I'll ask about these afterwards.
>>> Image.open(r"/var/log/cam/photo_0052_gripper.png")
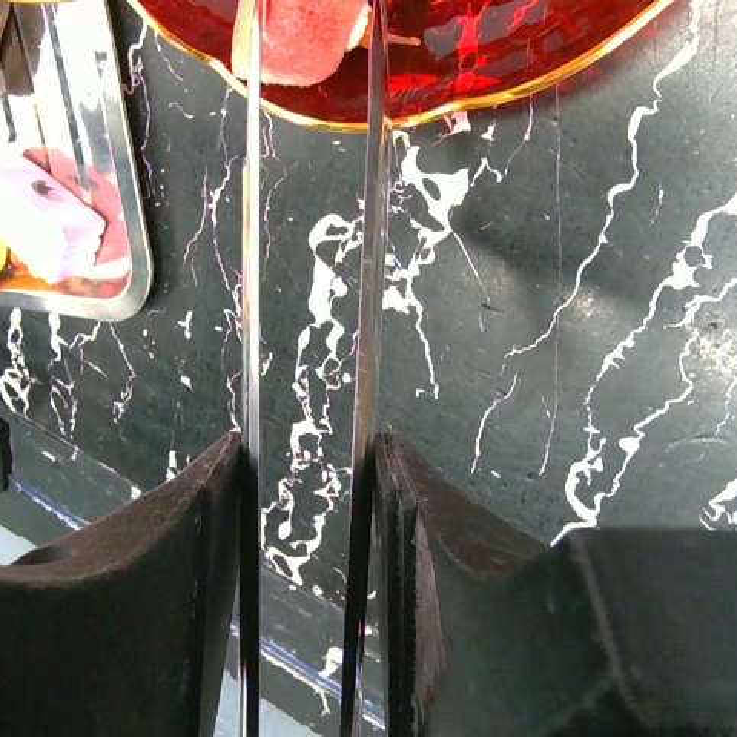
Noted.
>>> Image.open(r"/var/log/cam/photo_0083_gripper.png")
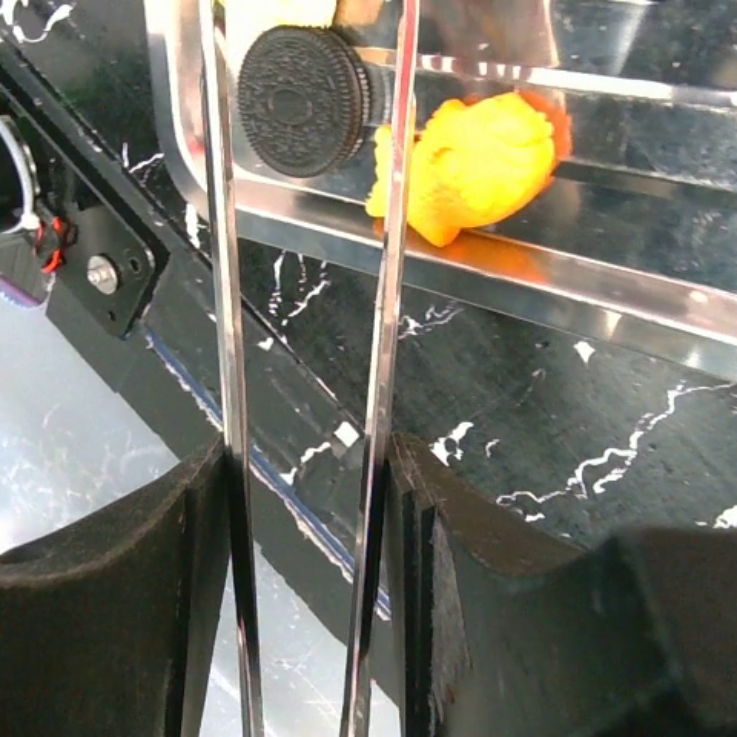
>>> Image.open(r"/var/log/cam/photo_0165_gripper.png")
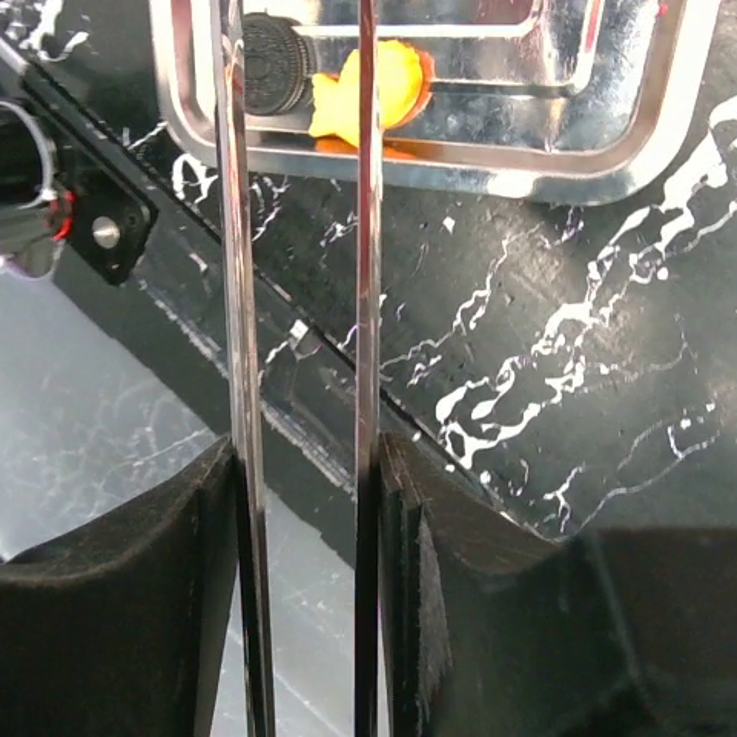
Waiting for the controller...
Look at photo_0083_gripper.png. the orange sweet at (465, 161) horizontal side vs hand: right
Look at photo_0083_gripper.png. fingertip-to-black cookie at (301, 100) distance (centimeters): 11
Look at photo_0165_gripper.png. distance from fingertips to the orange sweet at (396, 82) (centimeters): 19
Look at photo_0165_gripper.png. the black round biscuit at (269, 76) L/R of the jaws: left
